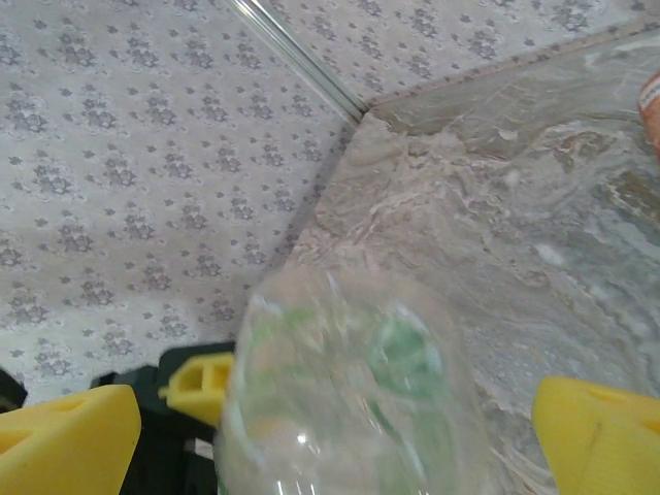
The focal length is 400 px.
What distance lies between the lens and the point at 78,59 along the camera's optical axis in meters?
0.562

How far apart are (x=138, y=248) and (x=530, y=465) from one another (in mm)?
586

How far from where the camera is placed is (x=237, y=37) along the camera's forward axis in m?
0.685

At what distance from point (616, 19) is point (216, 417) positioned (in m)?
0.551

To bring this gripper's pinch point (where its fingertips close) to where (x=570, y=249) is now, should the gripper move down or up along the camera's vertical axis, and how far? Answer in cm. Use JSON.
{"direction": "up", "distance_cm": 3.4}

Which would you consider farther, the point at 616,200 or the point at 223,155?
the point at 223,155

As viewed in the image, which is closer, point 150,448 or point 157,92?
point 150,448

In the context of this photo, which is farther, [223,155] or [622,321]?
[223,155]

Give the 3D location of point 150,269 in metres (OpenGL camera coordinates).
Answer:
(-0.292, -0.035, -0.646)

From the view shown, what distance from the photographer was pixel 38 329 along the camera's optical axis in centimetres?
56.7

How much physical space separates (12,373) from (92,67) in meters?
0.446

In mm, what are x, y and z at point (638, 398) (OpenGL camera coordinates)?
(59, -29, -77)

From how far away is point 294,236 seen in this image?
0.795 meters

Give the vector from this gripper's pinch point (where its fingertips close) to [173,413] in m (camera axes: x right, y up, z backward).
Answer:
(-0.065, -0.031, -0.068)

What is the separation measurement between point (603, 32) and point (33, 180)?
737 mm

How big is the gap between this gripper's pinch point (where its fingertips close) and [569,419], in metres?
0.049

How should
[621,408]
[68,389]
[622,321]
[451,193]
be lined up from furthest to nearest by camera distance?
[68,389], [451,193], [622,321], [621,408]

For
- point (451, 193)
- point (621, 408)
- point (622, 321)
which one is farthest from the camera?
point (451, 193)

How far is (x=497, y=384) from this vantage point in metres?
0.342

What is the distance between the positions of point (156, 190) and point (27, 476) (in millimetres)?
635

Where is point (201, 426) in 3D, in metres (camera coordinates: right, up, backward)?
(-0.057, -0.078, -0.175)

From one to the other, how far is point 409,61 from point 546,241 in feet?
1.319

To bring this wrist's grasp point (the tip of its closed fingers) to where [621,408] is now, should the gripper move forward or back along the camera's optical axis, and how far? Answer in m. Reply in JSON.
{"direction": "back", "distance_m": 0.021}

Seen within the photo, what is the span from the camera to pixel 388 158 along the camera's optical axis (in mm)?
640

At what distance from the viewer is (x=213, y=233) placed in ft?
2.297

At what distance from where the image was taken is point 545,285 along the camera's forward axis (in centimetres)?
35.5

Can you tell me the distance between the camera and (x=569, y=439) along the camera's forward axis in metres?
0.081
